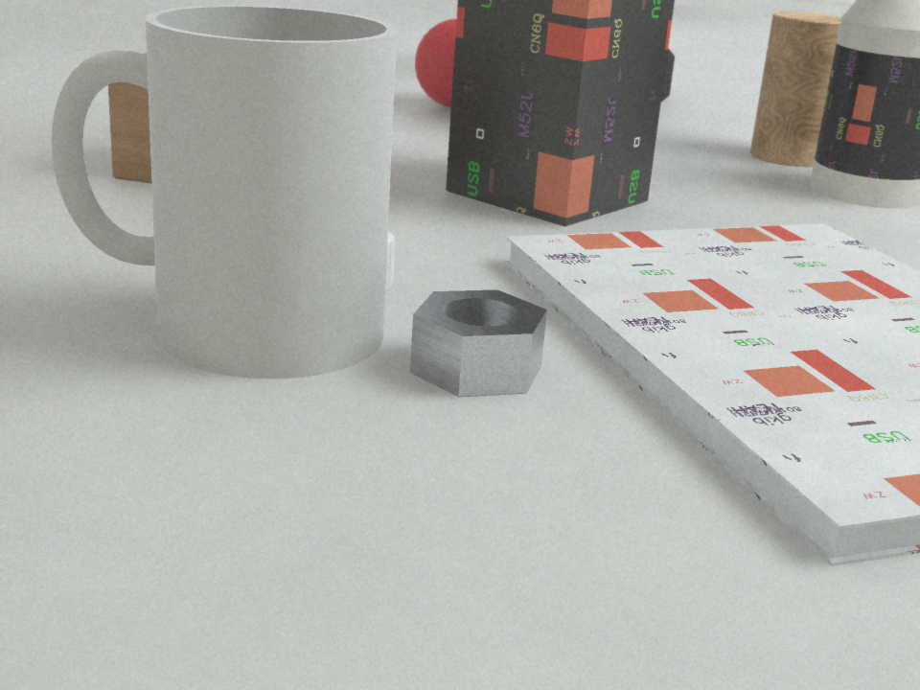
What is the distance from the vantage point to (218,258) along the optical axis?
13.60 inches

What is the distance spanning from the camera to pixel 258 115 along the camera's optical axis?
32.7 cm

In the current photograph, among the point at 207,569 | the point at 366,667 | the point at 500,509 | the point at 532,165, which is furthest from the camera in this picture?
the point at 532,165

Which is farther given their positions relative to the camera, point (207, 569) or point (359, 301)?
point (359, 301)

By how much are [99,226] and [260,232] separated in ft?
0.25

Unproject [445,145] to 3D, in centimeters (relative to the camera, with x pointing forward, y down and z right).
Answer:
(66.3, -11.5, -0.9)

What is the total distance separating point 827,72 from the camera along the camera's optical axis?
0.65 metres

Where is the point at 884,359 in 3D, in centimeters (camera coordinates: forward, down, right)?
(37.7, 0.5, 13.8)

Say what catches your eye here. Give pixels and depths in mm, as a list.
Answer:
- nut (477, 348): 351 mm

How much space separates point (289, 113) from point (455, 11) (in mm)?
945

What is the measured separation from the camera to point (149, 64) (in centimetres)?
34.4

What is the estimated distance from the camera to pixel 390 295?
434mm

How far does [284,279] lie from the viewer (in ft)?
1.14

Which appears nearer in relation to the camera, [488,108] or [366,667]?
[366,667]

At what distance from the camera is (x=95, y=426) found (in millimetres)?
323

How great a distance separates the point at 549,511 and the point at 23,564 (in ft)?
0.42

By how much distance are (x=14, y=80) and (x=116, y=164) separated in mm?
253

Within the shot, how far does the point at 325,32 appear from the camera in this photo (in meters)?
0.39
